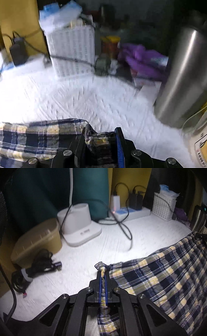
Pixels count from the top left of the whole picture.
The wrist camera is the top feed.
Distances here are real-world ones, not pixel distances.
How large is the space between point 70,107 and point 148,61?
0.562 ft

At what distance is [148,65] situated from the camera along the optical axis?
20.9cm

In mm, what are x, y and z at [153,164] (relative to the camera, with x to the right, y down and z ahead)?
(36, 54, 60)

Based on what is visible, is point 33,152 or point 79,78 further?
point 79,78

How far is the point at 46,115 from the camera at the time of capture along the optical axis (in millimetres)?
173

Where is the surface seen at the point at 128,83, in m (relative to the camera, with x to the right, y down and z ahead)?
(0.053, -0.002, 0.239)

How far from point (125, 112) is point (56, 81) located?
167mm

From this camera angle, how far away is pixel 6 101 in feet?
0.63

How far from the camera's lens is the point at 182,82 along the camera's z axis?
0.12 m

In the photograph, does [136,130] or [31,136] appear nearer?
[31,136]

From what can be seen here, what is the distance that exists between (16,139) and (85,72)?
0.19 meters

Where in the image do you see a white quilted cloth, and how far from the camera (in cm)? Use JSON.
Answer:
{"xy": [69, 101], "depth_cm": 20.1}

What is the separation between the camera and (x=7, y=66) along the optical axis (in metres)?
0.27

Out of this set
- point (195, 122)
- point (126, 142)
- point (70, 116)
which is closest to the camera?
point (126, 142)

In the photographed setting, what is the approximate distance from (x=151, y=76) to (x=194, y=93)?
11.9 centimetres

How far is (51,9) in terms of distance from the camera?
174mm

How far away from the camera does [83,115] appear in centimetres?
17.8

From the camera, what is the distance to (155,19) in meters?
0.31
